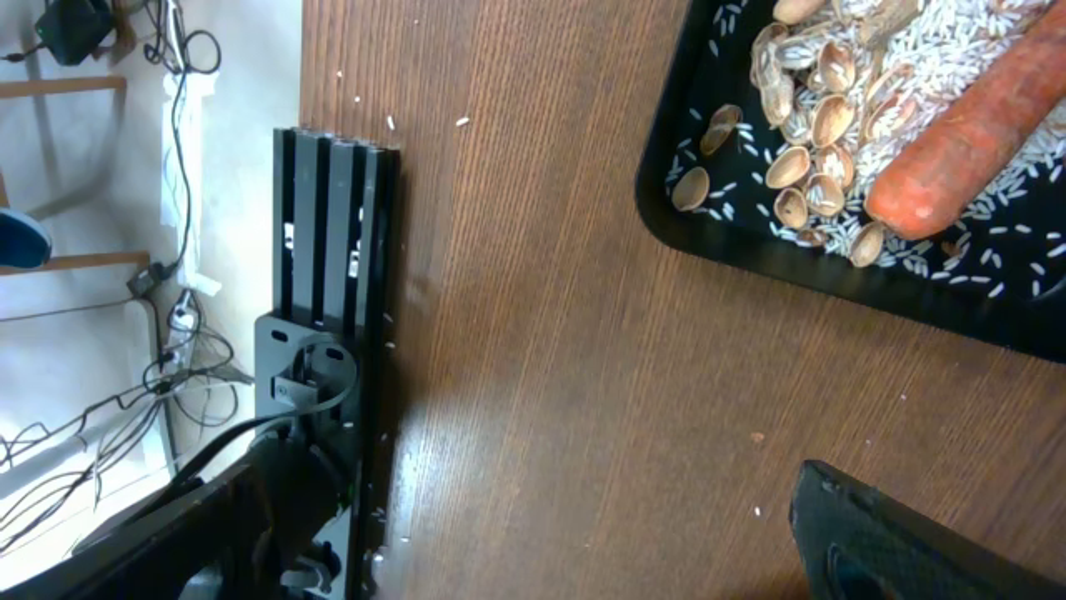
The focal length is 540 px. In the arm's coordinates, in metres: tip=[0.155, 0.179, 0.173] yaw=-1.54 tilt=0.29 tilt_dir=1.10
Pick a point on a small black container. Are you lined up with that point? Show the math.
Small black container: pixel (1011, 319)
Where the gripper would land: (628, 256)
Offset right in the picture ≈ 0.159 m
Offset up in the picture ≈ -0.013 m
Picture right, in the arm's axes = (cos(yaw), sin(yaw)) = (cos(-1.54), sin(-1.54)) = (0.031, -1.000)
Picture up, in the arm's axes = (-sin(yaw), cos(yaw)) = (1.000, 0.031)
Move = offset right · picture right + offset up · picture up = 0.159 · (0.031, -1.000) + (-0.013) · (1.000, 0.031) = (-0.008, -0.159) m
New position = tip + move = (0.155, 0.179) + (-0.008, -0.159) = (0.147, 0.020) m
Length of the move = √((-0.008)² + (-0.159)²) = 0.159 m
Lined up (within 0.02 m)? 0.159 ≥ 0.02, so no
